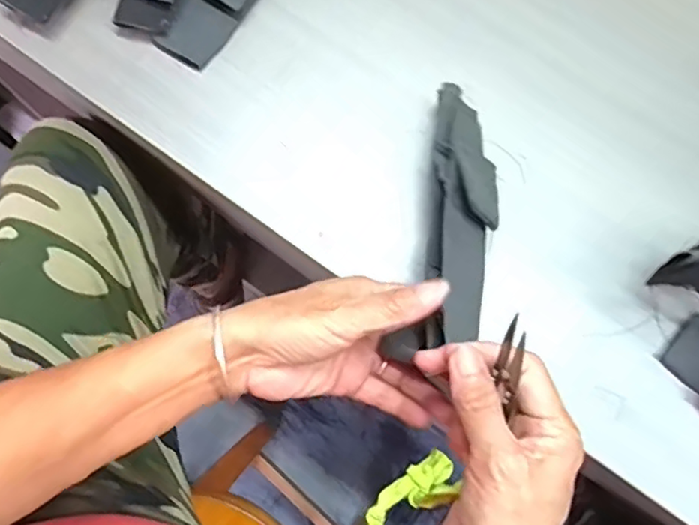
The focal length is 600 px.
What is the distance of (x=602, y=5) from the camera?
481mm

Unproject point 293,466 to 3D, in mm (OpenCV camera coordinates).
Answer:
(-102, 374, 1092)

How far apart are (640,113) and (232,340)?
371 millimetres

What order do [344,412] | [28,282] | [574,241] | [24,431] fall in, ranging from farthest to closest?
[344,412] > [574,241] > [28,282] > [24,431]

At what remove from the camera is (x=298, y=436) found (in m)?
1.09

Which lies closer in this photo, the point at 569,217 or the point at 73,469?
the point at 73,469

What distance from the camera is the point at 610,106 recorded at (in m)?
0.48

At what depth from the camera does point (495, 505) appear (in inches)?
10.38

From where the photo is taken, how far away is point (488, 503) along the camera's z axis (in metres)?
0.27

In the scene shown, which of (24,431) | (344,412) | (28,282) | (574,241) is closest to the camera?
(24,431)

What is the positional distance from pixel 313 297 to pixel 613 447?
296 millimetres

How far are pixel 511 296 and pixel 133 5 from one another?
37.5 centimetres

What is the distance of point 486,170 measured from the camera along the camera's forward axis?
0.40m

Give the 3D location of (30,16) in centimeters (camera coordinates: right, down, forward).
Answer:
(-23.6, -18.2, 44.1)

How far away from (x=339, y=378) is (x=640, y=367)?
256mm

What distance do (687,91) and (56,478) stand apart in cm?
50.5

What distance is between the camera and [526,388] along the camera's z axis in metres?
0.30

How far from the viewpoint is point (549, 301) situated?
50.0 cm

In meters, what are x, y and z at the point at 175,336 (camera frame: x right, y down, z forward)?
(-0.093, 0.040, 0.321)

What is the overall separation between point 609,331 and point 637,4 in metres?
0.26

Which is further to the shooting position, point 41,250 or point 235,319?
point 41,250

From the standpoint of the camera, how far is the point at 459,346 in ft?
0.99

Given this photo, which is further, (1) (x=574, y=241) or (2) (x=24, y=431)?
(1) (x=574, y=241)
